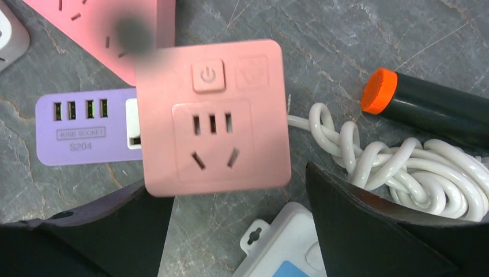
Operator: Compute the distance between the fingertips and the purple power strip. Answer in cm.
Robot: approximately 11.0 cm
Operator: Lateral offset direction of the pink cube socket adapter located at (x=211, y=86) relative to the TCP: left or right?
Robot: left
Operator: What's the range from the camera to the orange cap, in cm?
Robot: approximately 16.7 cm
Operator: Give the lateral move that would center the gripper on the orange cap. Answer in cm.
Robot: right by 9.4 cm
